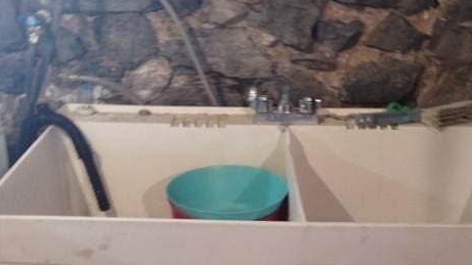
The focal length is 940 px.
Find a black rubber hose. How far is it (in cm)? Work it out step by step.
Location: (77, 140)
Opposite edges: (33, 111), (110, 208)
Apparent size = sqrt((110 - 33)**2 + (208 - 111)**2) = 124 px
Actual size ~ 26.5 cm
Distance = focal length * actual size / apparent size = 940 * 26.5 / 124 = 200.9 cm
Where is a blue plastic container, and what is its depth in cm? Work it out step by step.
Location: (227, 193)
Opposite edges: (166, 193), (287, 193)
Apparent size = 287 - 166 = 121 px
Actual size ~ 26.4 cm
Distance = focal length * actual size / apparent size = 940 * 26.4 / 121 = 205.1 cm
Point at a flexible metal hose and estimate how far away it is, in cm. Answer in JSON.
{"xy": [172, 16], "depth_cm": 205.5}
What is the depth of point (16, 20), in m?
2.02
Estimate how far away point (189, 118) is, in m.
2.11
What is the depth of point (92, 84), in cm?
211.6
